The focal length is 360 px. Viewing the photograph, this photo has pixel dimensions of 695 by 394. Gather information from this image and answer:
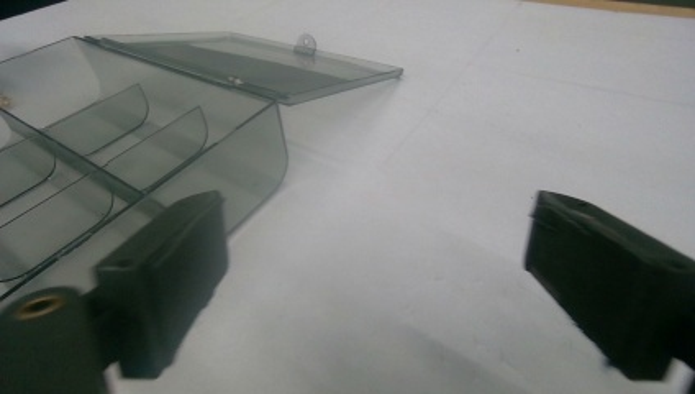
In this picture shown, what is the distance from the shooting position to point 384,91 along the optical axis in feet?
0.797

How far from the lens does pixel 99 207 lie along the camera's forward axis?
175 mm

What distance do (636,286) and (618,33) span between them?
0.317m

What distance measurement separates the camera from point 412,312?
12.8 cm

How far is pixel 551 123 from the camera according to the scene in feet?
0.672

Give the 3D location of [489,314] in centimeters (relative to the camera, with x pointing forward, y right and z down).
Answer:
(12.5, 5.0, 4.2)

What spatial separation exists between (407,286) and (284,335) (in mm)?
49

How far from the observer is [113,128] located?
227 mm

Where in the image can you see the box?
(123, 164)

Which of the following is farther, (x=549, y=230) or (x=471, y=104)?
(x=471, y=104)

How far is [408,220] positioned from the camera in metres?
0.159

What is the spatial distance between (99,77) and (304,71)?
14.4 cm

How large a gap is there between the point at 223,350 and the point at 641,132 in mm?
234

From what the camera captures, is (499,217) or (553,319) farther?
(499,217)

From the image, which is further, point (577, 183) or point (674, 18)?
point (674, 18)

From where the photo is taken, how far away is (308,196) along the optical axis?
17.5 centimetres

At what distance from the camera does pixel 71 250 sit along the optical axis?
0.509ft

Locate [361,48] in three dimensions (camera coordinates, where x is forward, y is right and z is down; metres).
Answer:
(0.293, 0.012, -0.122)
